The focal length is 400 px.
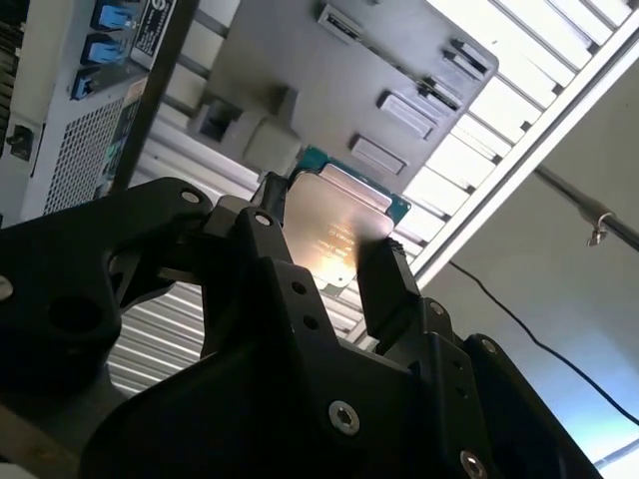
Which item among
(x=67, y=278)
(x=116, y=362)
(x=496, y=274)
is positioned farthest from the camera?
(x=496, y=274)

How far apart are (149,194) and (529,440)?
0.350 ft

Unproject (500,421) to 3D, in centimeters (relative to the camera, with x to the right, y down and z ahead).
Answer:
(4.4, 4.5, 9.5)

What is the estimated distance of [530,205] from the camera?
1347 millimetres

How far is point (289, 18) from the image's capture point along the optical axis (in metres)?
0.328

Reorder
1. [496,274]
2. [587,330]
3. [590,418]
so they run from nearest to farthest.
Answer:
[496,274] → [587,330] → [590,418]

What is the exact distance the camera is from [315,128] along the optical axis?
37.6 cm

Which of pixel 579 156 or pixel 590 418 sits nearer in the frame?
pixel 579 156

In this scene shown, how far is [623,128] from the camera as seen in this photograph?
122.1cm

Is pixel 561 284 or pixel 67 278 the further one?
pixel 561 284

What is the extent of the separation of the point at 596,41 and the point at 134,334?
1.983ft

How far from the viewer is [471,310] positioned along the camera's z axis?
159.1 cm

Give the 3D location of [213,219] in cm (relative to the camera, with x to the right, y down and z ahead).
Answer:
(-2.9, -0.5, 10.9)

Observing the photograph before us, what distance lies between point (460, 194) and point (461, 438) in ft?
1.260

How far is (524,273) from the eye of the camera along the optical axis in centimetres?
150.3

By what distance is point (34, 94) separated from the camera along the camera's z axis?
0.651ft

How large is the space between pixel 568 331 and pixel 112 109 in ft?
6.289

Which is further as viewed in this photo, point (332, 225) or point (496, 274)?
point (496, 274)

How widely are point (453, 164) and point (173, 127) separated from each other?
28.2 centimetres

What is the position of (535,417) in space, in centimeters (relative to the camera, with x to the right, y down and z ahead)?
(5.0, 4.1, 9.0)

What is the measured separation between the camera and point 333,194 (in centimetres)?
13.9

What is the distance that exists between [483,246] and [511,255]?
12.0cm

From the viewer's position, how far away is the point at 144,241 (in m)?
0.087
